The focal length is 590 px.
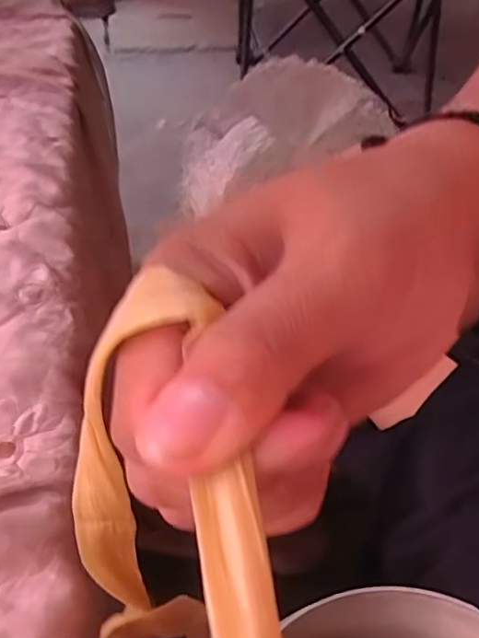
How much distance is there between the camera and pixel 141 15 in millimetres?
1640

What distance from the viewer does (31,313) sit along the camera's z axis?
1.358 feet

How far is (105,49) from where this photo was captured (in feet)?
5.08

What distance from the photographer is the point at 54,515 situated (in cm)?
29.0

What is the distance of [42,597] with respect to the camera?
0.26 meters

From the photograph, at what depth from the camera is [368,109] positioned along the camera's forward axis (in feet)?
2.19

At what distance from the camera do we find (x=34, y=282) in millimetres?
434

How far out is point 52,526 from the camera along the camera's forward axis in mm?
283

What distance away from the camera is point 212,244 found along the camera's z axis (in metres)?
0.15
